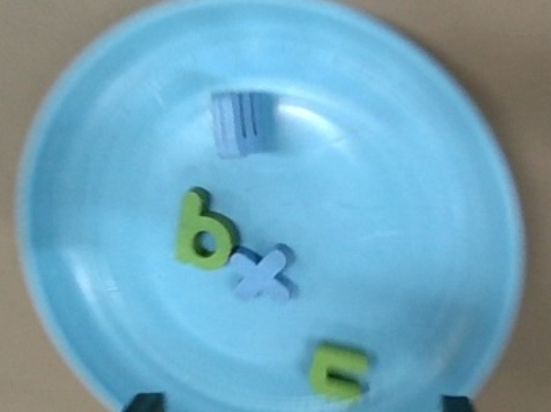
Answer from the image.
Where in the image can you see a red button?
red button not visible
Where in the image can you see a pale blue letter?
(243, 120)
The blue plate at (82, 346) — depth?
26.2 cm
